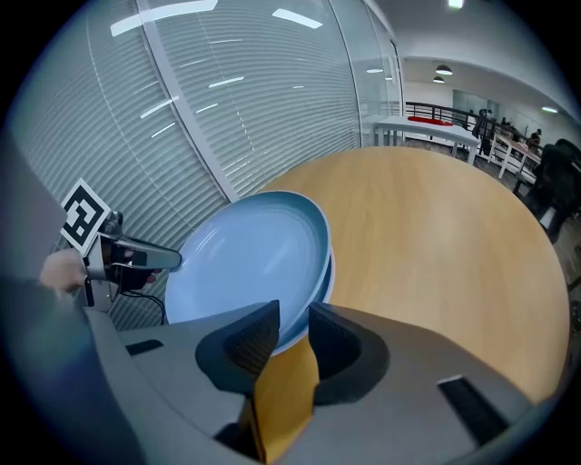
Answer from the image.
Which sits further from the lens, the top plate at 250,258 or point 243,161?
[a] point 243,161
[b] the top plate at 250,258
a
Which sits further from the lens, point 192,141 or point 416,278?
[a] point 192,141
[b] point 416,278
a
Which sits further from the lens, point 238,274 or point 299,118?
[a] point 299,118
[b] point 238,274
a
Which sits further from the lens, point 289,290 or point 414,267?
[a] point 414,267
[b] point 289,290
a
